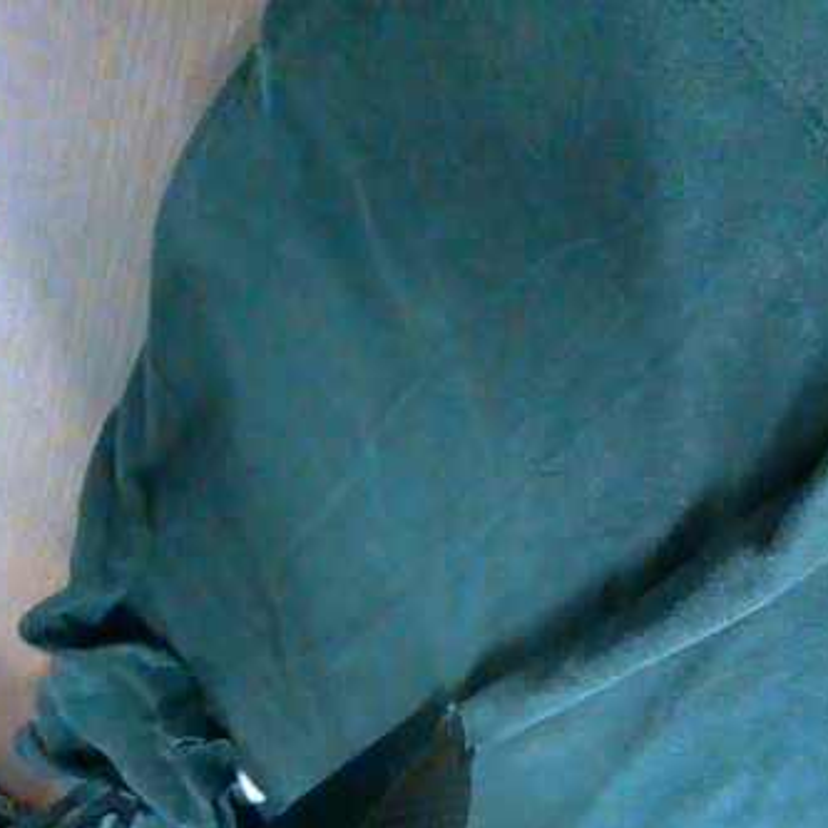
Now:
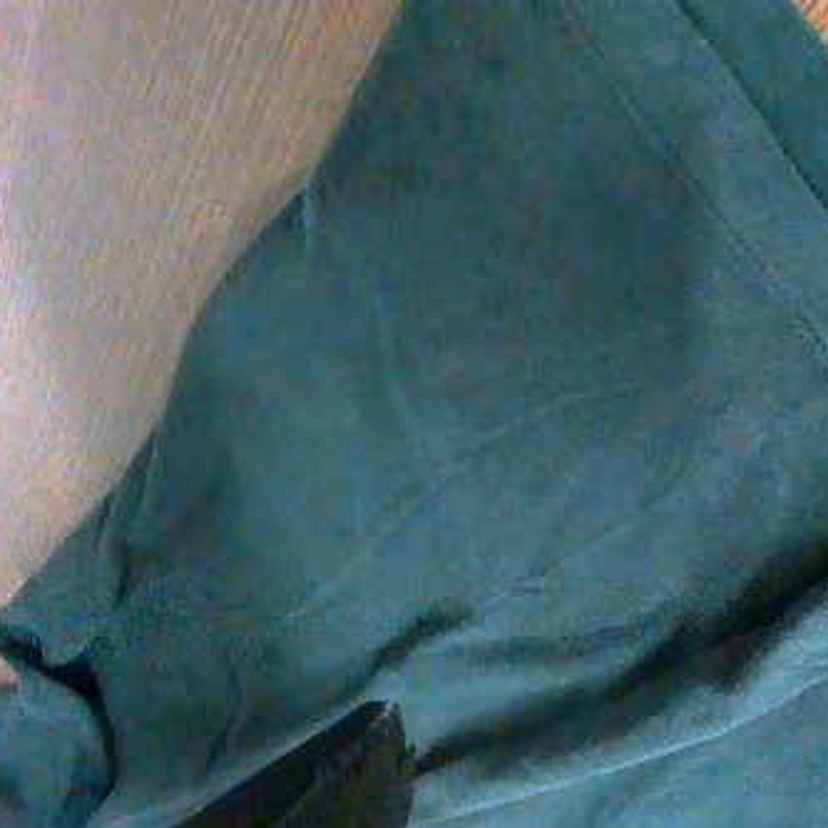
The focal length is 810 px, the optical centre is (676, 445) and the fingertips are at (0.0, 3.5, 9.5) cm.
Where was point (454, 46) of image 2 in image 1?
out of view
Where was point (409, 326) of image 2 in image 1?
[385, 188]
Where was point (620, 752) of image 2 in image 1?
[662, 638]
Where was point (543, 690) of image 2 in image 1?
[578, 582]
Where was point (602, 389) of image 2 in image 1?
[600, 234]
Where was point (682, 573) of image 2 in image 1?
[705, 434]
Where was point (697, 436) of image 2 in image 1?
[708, 274]
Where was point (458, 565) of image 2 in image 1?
[469, 453]
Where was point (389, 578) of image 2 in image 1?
[399, 474]
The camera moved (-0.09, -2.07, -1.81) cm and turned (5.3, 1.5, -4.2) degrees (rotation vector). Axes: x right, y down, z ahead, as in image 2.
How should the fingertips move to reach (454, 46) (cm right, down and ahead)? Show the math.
In image 1: out of view, so can't triangulate
Depth by eye ~ 20.9 cm
Right of the camera = (x - centre x) * depth / focal length = (454 - 676) * 20.9 / 810 = -5.7 cm
Down from the camera = (y - centre y) * depth / focal length = (46 - 445) * 20.9 / 810 = -10.3 cm
From the fingertips = (right, down, depth) - fingertips = (-5.7, -10.3, 20.9) - (0.0, 3.5, 9.5) = (-5.7, -13.8, 11.4) cm
If I closed now, would that point be between the fingertips? no
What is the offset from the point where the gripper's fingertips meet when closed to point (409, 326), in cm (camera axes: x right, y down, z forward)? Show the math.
In image 1: (385, 188)
Lens distortion: small
Without the rotation = (385, 188) rotated by (-5.3, -1.5, 4.2) degrees = (385, 245)
Shift in y = 245 - 326 = -81 px
Pixels from centre = 245 - 445 = -200 px
Depth = (focal length * move down - pixels from centre * move ahead) / shift = (810 * (-2.07) - (-200) * (-1.81)) / (-81) = (-1676.7 - 362) / (-81) = -2038.7 / (-81) = 25.2 cm
Right of the camera = (x - centre x) * depth / focal length = (409 - 676) * 25.2 / 810 = -8.3 cm
Down from the camera = (y - centre y) * depth / focal length = (326 - 445) * 25.2 / 810 = -3.7 cm
From the fingertips = (right, down, depth) - fingertips = (-8.3, -3.7, 25.2) - (0.0, 3.5, 9.5) = (-8.3, -7.2, 15.7) cm
If I closed now, would that point be between the fingertips? no
